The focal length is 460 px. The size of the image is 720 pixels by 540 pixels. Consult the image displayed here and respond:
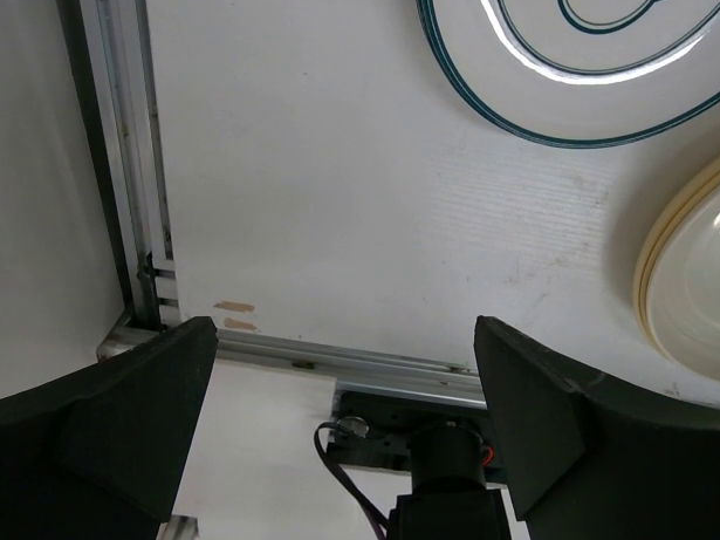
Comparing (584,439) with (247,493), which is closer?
(584,439)

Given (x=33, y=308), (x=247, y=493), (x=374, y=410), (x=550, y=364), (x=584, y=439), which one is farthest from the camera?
(x=247, y=493)

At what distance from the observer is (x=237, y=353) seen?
0.39 metres

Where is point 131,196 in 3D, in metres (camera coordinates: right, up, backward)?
(-0.185, 0.060, -0.369)

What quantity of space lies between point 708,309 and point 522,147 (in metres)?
0.18

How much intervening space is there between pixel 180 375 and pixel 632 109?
0.844 ft

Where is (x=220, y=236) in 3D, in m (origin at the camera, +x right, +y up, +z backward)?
(-0.098, 0.024, -0.322)

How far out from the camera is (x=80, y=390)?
8.6cm

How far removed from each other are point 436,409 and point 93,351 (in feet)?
1.00

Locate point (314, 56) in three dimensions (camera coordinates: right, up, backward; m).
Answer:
(-0.025, 0.117, -0.253)

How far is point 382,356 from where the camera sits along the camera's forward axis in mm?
377

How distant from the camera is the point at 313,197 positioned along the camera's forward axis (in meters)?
0.30

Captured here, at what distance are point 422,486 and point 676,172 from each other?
282 mm

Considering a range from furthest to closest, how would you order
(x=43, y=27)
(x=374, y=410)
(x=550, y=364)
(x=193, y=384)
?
1. (x=374, y=410)
2. (x=43, y=27)
3. (x=193, y=384)
4. (x=550, y=364)

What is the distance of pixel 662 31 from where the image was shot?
22.9cm

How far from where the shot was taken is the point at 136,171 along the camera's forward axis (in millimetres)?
348

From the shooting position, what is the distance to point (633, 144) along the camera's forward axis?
267mm

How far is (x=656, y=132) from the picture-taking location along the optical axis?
0.24 m

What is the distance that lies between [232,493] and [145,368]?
18.41 inches

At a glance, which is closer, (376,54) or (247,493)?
(376,54)

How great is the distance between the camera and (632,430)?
6.1cm

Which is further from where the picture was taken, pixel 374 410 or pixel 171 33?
pixel 374 410

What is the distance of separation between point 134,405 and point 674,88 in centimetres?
28.5
